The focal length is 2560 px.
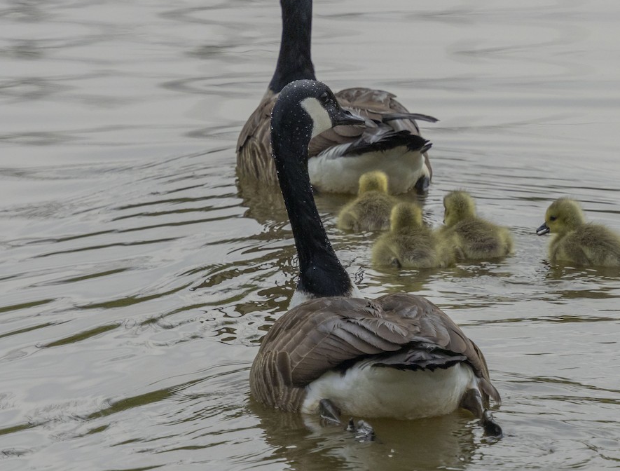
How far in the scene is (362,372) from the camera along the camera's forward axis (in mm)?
11549

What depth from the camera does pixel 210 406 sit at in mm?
12661

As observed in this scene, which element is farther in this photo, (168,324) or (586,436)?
(168,324)

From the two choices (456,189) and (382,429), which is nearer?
(382,429)

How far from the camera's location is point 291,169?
585 inches

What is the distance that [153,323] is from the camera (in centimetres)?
1523

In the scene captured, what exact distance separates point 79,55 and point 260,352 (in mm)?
20341

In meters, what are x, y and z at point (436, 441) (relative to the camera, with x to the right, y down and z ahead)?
(0.57, 0.93, 11.55)

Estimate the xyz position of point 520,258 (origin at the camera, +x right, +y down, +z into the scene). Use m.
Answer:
(1.47, 0.16, 17.83)

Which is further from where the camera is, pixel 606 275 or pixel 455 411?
pixel 606 275

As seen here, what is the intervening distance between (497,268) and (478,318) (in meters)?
2.28

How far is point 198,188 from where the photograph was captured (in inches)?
878

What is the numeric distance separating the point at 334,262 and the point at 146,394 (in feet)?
5.82

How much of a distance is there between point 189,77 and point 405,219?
13054 millimetres

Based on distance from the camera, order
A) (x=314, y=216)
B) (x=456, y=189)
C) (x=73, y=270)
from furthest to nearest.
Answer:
(x=456, y=189)
(x=73, y=270)
(x=314, y=216)

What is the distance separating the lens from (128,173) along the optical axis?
908 inches

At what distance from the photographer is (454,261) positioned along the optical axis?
57.8 feet

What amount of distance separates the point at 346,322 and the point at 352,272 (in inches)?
226

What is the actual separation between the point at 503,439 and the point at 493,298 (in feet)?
14.7

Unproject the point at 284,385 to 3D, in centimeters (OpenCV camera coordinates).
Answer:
(-12, 71, 1211)

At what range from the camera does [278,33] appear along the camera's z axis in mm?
34616

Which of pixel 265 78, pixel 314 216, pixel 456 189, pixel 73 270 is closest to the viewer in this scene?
pixel 314 216

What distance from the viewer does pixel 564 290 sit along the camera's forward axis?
16187mm
